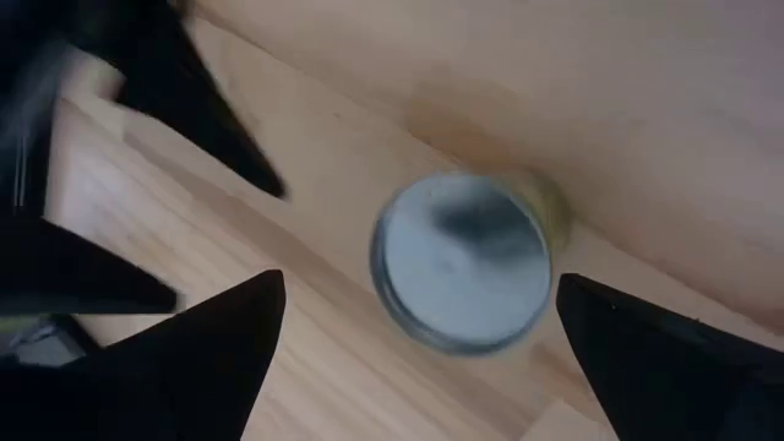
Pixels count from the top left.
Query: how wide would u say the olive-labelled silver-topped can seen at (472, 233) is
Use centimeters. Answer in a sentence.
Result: A gripper closing on the olive-labelled silver-topped can seen at (472, 233) needs an opening of about 6.7 cm.
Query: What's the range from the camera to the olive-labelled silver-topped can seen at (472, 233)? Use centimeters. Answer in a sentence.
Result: In this image, the depth of the olive-labelled silver-topped can seen at (472, 233) is roughly 14.1 cm.
